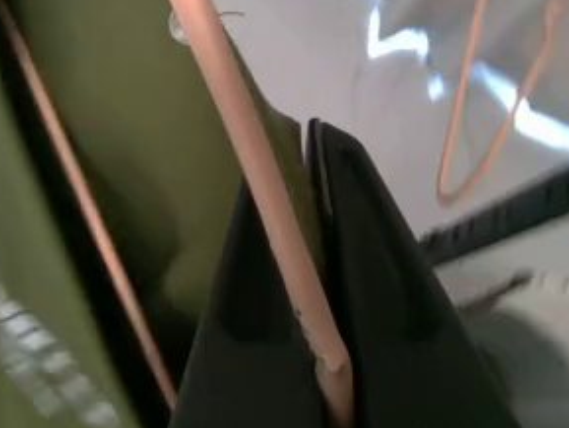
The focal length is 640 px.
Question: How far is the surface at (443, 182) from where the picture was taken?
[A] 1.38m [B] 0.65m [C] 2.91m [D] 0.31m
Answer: [A] 1.38m

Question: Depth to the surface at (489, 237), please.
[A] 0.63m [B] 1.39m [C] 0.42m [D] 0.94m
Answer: [A] 0.63m

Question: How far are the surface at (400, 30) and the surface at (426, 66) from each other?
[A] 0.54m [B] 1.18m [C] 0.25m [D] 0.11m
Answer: [D] 0.11m

